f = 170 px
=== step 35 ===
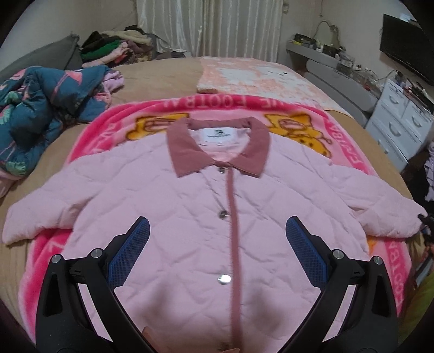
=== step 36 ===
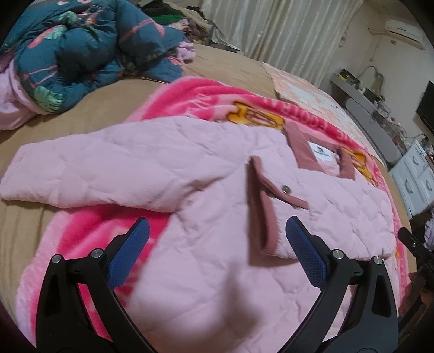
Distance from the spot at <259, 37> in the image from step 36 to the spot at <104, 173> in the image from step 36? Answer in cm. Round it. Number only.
254
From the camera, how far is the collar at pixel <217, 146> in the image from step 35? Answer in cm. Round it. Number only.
36
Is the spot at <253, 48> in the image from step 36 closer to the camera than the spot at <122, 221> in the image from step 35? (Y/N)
N
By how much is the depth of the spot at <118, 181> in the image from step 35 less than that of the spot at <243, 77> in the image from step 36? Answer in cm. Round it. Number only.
43
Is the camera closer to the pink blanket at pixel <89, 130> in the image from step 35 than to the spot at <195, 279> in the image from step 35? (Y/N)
N
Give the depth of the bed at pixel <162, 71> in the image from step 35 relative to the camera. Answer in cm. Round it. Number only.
92
